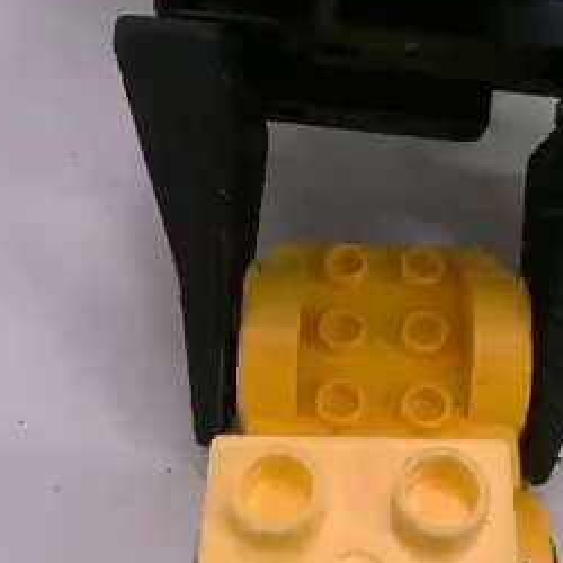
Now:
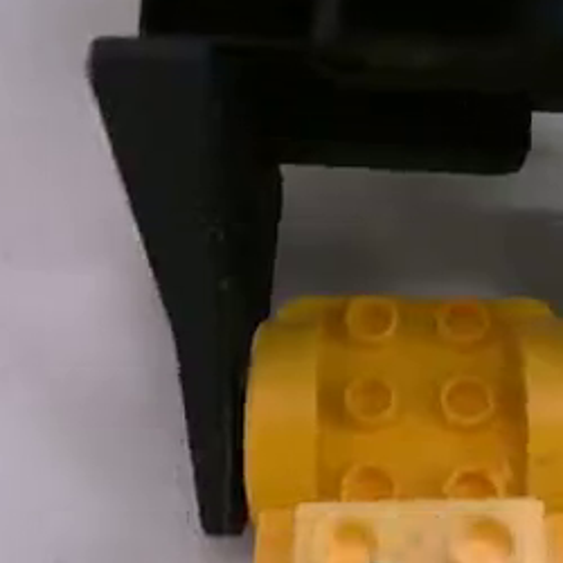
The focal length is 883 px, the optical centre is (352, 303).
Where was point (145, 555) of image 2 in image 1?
[151, 425]
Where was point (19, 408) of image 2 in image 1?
[70, 292]
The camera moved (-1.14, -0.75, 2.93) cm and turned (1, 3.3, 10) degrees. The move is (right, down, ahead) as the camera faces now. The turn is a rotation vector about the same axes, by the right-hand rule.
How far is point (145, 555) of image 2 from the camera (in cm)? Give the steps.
Match in image 1: (151, 425)
Lens distortion: small
With the camera's turn undone = (151, 425) rotated by (-1, -3.3, -10) degrees = (123, 481)
Shift in y = 481 - 555 = -74 px
Pixels from centre = 481 - 303 = 178 px
Depth = (focal length * move down - pixels from centre * move ahead) / shift = (883 * (-0.75) - 178 * 2.93) / (-74) = (-662.25 - 521.54) / (-74) = -1183.79 / (-74) = 16.0 cm
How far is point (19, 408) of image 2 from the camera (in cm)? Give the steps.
Match in image 1: (70, 292)
Lens distortion: small
With the camera's turn undone = (70, 292) rotated by (-1, -3.3, -10) degrees = (17, 362)
Shift in y = 362 - 408 = -46 px
Pixels from centre = 362 - 303 = 59 px
Depth = (focal length * move down - pixels from centre * move ahead) / shift = (883 * (-0.75) - 59 * 2.93) / (-46) = (-662.25 - 172.87) / (-46) = -835.12 / (-46) = 18.2 cm
